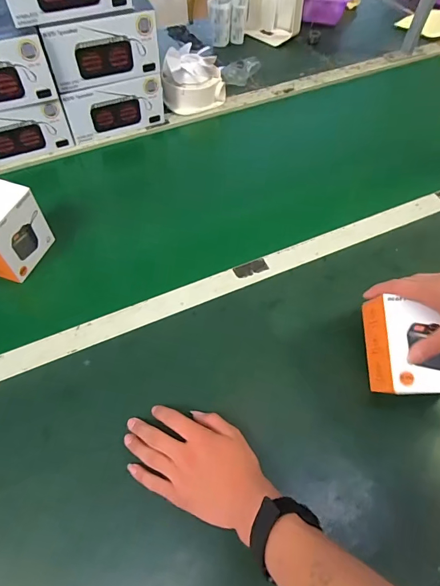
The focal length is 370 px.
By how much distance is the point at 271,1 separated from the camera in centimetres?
96.0

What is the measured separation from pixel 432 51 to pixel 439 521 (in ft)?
3.46

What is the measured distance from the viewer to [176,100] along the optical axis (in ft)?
2.57

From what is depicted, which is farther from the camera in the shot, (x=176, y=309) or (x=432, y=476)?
(x=176, y=309)

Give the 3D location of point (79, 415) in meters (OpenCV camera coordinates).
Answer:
(-0.171, 0.150, 0.441)

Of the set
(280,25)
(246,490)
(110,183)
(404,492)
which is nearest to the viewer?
(246,490)

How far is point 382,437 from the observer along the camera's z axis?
443mm

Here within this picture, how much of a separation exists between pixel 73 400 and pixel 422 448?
0.42 metres

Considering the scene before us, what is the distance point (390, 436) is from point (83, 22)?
75.3 centimetres

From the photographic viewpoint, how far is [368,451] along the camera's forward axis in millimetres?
433

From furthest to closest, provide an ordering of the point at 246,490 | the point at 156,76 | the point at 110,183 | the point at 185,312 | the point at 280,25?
the point at 280,25 → the point at 110,183 → the point at 156,76 → the point at 185,312 → the point at 246,490

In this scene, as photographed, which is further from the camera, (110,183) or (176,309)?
(110,183)

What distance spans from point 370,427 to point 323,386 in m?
0.07

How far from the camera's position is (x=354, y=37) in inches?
39.22

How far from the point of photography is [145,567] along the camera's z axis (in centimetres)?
36.5

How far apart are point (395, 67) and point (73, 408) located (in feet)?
3.43

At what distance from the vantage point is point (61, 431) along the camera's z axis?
429 millimetres

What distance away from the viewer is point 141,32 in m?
0.63

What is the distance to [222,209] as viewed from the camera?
2.752 feet

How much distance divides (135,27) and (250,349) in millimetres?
569

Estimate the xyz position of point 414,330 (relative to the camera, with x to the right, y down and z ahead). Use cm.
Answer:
(22.0, 4.3, 43.3)

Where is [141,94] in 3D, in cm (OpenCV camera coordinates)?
(-15.2, -38.5, 71.2)

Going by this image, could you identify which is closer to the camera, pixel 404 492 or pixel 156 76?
pixel 404 492
